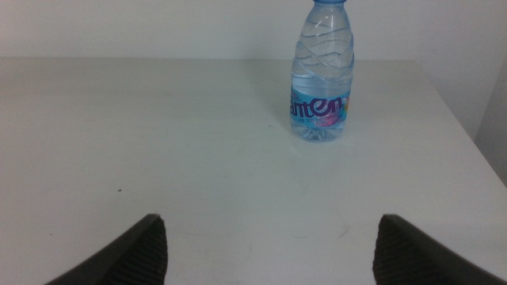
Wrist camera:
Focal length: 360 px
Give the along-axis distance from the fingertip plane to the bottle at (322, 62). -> 26.0 cm forward.
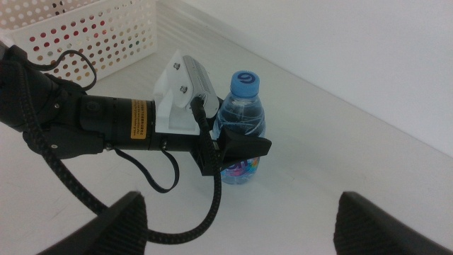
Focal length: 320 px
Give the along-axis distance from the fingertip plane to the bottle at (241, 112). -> 22.6 cm forward.
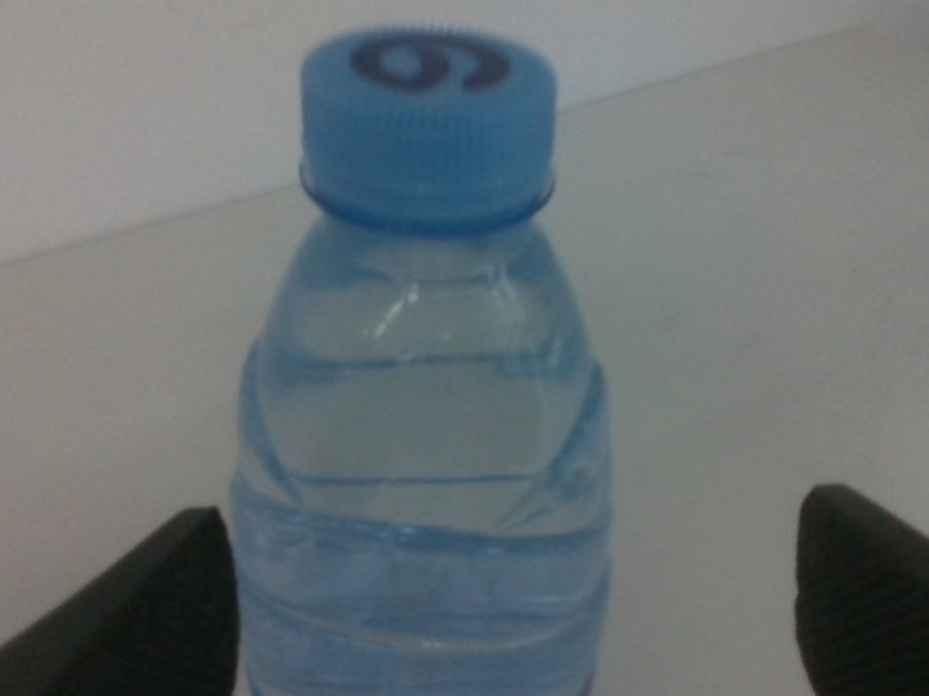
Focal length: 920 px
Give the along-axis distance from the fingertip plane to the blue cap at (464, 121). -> 33.4 cm forward.
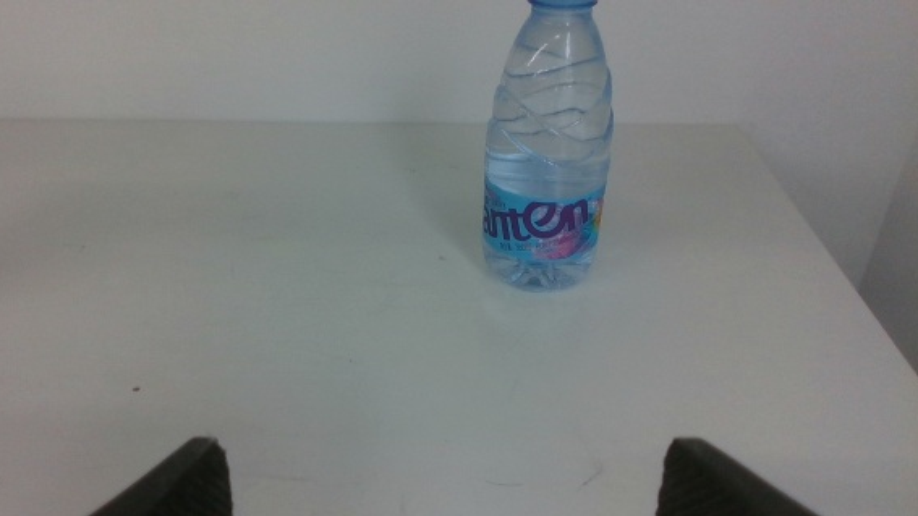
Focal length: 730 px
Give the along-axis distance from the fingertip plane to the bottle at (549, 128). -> 26.0 cm forward.
